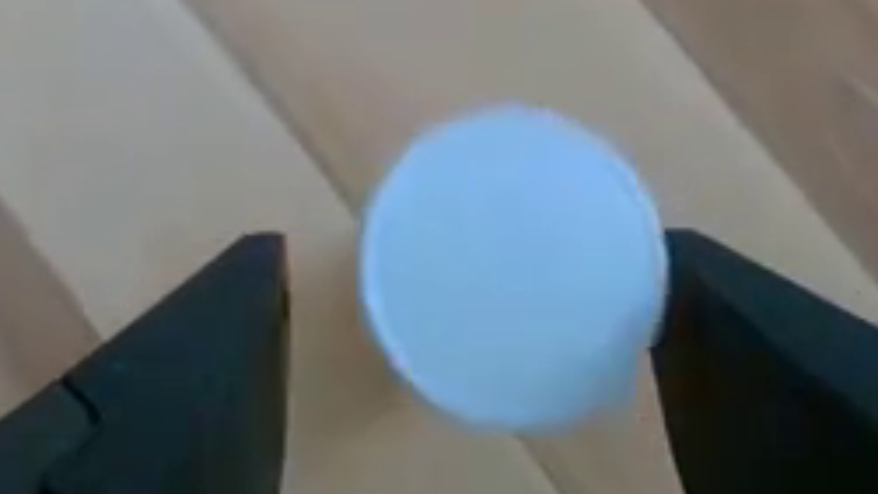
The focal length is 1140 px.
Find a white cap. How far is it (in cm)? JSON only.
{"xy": [515, 243], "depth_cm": 9.5}
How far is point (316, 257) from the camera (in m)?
0.157
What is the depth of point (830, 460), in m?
0.072
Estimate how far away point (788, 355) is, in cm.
7.8
